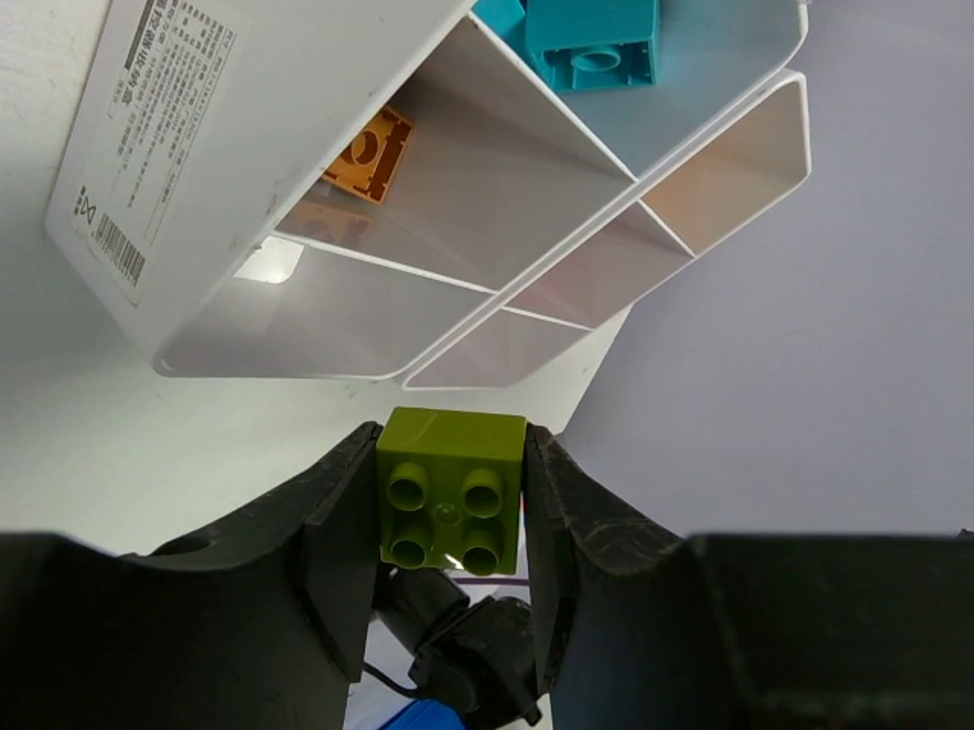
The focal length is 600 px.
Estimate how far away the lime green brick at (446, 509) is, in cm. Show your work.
True size ≈ 3.6 cm
Edges: (442, 568), (453, 410)
Apparent size = √((453 - 442)² + (568 - 410)²) = 158 px
Distance = focal length · true size / apparent size = 600 · 3.6 / 158 = 13.7 cm
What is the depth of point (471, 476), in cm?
12.3
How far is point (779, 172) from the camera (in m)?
0.236
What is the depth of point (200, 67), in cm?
12.9
